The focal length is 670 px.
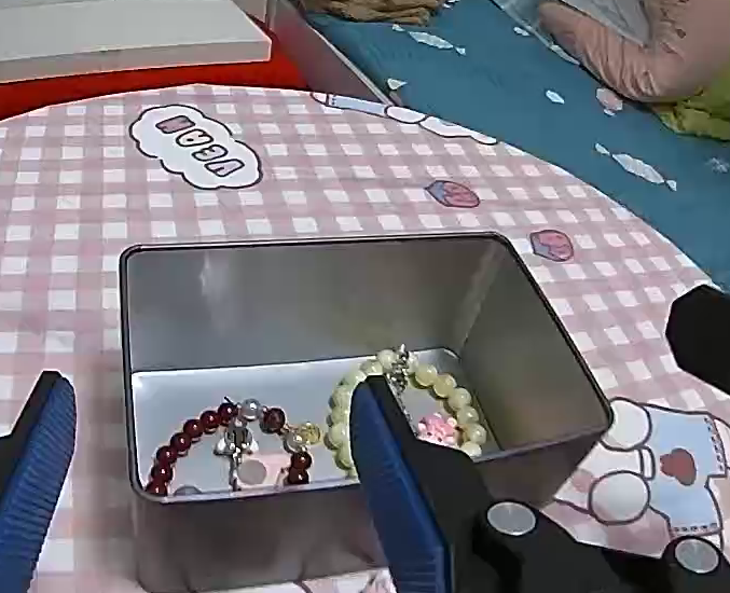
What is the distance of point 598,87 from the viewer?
1344 mm

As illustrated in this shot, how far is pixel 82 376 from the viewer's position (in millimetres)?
242

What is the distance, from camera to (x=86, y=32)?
3.806 ft

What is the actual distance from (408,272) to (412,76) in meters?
0.997

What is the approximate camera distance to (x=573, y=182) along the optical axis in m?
0.434

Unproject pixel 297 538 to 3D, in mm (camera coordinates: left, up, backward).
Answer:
(16, -68, -178)

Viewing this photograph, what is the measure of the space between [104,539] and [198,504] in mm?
73

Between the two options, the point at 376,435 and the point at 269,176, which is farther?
the point at 269,176

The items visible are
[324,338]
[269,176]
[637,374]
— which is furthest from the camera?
[269,176]

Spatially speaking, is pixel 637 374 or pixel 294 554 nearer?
pixel 294 554

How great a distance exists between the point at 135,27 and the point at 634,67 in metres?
1.060

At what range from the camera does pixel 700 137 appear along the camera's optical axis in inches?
51.07

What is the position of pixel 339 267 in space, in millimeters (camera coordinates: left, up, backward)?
(9, 10, -237)

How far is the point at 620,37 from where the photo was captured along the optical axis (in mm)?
1320

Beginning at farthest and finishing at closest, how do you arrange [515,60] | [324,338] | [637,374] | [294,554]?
[515,60]
[637,374]
[324,338]
[294,554]

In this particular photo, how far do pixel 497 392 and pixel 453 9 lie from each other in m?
1.439

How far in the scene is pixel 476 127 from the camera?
107.6 cm

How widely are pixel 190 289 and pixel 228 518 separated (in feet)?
0.301

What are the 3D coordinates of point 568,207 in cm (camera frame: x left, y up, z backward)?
(-13.2, 5.3, -40.9)

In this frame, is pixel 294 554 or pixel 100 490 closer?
pixel 294 554

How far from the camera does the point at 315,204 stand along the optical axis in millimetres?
355

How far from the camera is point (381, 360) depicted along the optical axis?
10.75 inches

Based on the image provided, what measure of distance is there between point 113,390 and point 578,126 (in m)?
1.110
